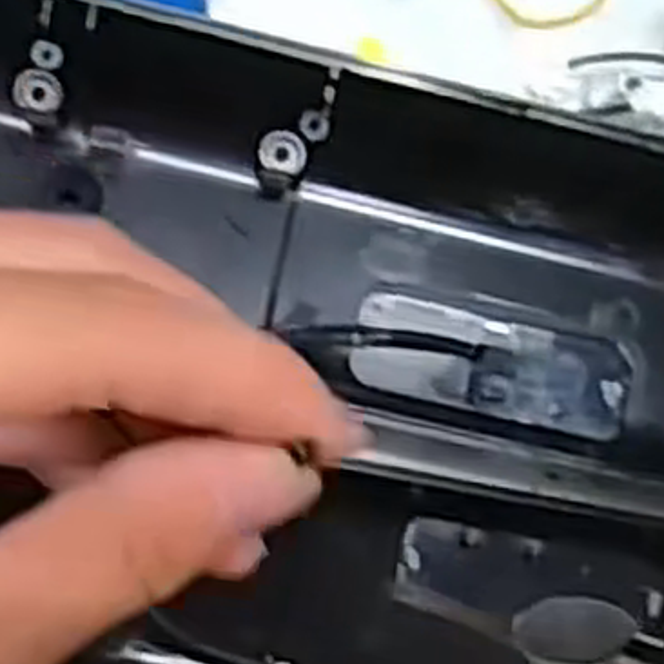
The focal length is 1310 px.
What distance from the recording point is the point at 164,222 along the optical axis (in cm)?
27.7

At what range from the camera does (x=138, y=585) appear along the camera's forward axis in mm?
177

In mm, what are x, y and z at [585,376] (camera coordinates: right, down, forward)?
(55, 10, 284)

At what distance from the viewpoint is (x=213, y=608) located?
0.880 feet

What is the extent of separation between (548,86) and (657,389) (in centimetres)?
7.3

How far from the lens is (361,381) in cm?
28.0

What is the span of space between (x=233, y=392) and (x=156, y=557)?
0.03 meters

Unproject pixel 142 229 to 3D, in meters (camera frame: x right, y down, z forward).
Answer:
(-0.039, -0.021, 0.275)

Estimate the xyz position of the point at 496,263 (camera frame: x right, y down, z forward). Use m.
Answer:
(0.036, -0.015, 0.291)

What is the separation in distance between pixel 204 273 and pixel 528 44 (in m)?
0.09

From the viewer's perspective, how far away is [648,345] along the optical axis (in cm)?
28.9

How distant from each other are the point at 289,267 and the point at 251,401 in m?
0.11

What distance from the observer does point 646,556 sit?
0.29m

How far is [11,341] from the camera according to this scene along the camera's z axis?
0.16 m

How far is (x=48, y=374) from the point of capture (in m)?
0.16

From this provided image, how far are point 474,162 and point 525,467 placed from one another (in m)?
0.07

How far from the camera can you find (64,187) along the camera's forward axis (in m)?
0.28

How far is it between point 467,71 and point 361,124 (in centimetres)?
2.7
